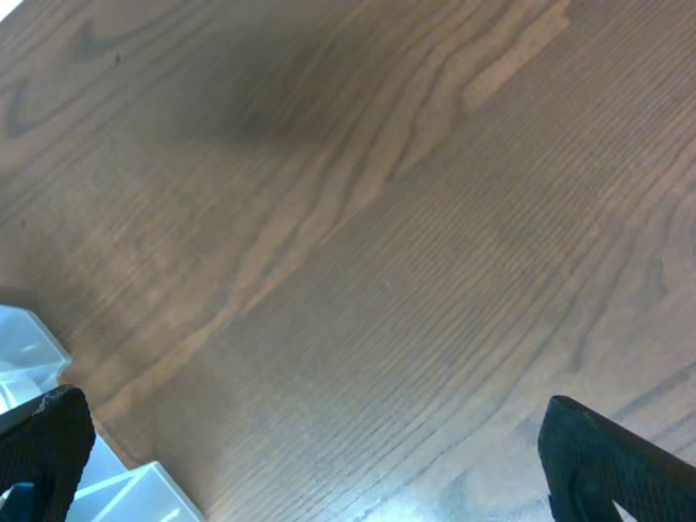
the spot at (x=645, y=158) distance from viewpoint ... 33.9 centimeters
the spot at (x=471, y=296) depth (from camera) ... 33.6 centimeters
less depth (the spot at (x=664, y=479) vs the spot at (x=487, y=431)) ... the spot at (x=664, y=479)
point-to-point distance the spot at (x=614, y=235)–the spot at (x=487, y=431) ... 15.8 centimeters
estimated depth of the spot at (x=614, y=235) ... 33.4 centimeters
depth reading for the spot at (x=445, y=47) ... 35.9 centimeters
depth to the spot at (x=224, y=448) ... 33.5 centimeters
